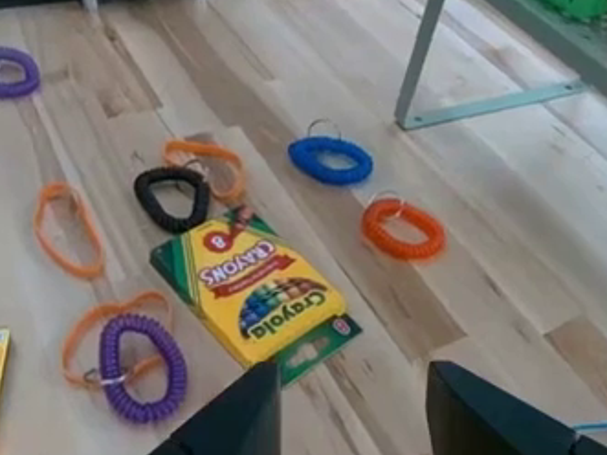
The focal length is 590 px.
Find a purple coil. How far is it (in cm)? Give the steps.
Pixel: (140, 411)
Endpoints: (143, 316), (143, 422)
Size in pixels = 422 - 316 = 106 px
True size ~ 5.5 cm
Depth = focal length * true size / size in pixels = 590 * 5.5 / 106 = 30.6 cm
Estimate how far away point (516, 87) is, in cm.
53.9
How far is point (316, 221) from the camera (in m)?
0.40
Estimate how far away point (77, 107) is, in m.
0.44
